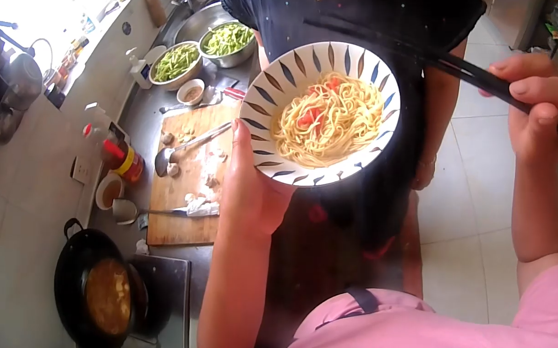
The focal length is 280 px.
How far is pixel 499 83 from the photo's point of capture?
5.55 inches

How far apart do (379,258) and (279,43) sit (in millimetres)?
1151

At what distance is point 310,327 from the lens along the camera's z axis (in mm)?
454

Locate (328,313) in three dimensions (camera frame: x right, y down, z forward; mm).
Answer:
(83, 260, 469)

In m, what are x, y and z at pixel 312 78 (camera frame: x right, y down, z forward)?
(0.041, -0.122, 0.343)

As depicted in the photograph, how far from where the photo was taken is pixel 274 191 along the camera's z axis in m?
0.32

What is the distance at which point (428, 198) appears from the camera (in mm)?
1460

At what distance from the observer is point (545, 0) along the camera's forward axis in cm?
117.2

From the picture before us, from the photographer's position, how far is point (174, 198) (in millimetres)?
865

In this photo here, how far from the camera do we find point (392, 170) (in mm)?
618

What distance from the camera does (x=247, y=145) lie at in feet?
0.95

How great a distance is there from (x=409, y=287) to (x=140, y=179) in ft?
4.34

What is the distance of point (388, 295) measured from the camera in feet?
1.53

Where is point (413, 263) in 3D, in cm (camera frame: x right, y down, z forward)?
(67.9, 48.1, 128.6)
